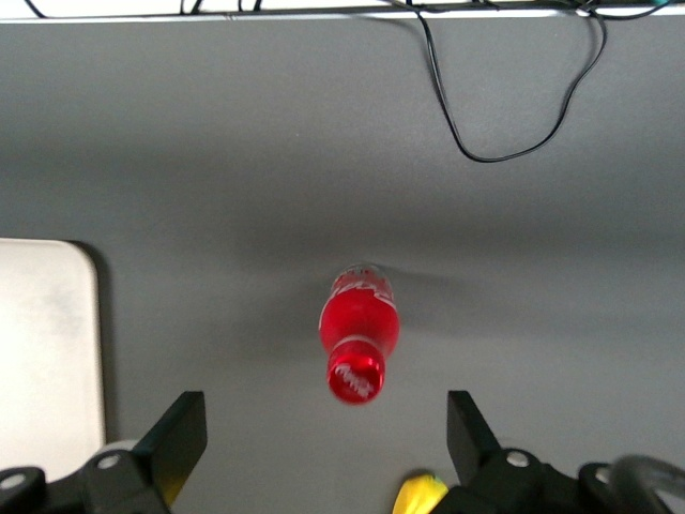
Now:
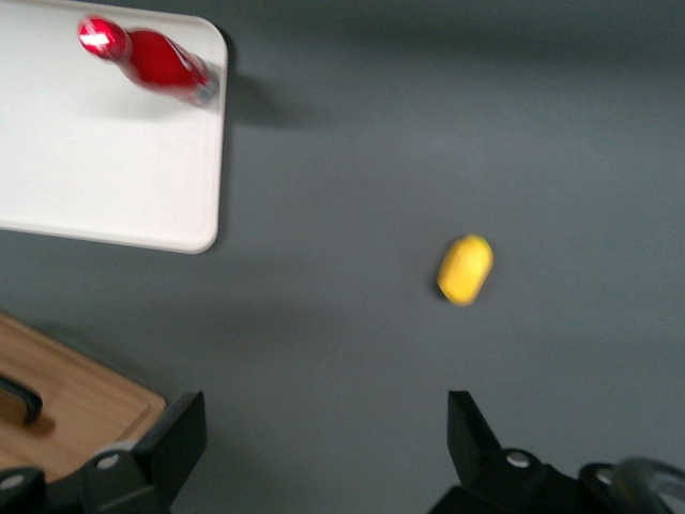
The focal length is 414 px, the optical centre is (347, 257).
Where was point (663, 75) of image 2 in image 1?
[646, 255]
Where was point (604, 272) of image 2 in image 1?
hidden
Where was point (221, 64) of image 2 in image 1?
[91, 286]
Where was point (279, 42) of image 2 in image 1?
[158, 255]
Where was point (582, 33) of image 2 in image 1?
[535, 215]
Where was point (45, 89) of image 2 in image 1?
out of view
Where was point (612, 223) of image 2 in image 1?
[608, 435]
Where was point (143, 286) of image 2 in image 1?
out of view
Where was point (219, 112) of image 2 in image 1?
[96, 340]
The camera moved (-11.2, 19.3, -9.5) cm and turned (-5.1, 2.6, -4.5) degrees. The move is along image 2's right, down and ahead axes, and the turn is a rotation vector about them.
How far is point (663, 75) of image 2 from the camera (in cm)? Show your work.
Match in image 1: (646, 255)
Lens distortion: small
With the camera's turn undone = (646, 255) rotated by (5.1, -2.6, 4.5) degrees = (620, 241)
Disparity in y = 241 - 75 = 166 px
Pixels from centre = 241 - 257 = -16 px
Depth = (focal length * move down - pixels from centre * move ahead) / disparity = (414 * 19.3 - (-16) * (-9.5)) / 166 = (7990.2 - 152) / 166 = 7838.2 / 166 = 47.2 cm
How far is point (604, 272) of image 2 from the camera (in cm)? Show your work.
Match in image 1: hidden, so can't triangulate
Depth by eye: about 52.2 cm
